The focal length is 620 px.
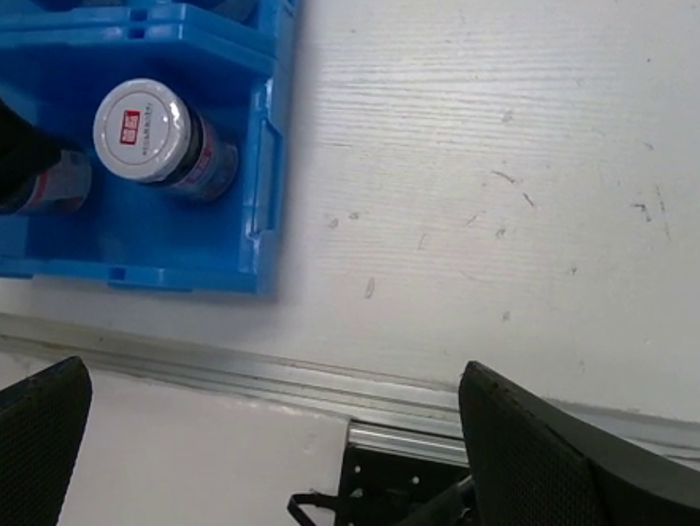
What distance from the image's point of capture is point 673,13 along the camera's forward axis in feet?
1.342

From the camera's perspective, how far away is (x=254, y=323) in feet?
1.481

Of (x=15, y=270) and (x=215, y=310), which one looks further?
(x=215, y=310)

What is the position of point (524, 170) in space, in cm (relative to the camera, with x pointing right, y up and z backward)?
(11.3, 5.9, -42.1)

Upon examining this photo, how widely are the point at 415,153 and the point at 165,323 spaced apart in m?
0.223

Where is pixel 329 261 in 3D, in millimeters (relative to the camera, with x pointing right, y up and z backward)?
(-15, 1, -443)

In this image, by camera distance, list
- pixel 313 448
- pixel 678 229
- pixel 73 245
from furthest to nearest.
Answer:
pixel 73 245, pixel 313 448, pixel 678 229

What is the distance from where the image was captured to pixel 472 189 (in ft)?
1.400

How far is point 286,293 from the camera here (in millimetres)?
448

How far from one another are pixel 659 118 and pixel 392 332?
0.214 m

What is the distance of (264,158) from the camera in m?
0.405

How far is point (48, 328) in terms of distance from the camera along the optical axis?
0.486 m

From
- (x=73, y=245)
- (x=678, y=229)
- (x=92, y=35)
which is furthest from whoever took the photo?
(x=73, y=245)

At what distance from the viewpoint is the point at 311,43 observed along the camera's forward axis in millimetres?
455

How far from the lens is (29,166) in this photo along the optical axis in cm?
37.7

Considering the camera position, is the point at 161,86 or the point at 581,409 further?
the point at 581,409

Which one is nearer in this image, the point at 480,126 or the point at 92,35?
the point at 92,35

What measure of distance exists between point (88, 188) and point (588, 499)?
0.454 m

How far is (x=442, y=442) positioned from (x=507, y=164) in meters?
0.190

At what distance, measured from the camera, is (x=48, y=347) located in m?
0.486

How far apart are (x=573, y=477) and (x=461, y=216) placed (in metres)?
0.347

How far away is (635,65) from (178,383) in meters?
0.379

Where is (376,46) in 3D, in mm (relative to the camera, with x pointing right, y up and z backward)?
(18, 149, -446)
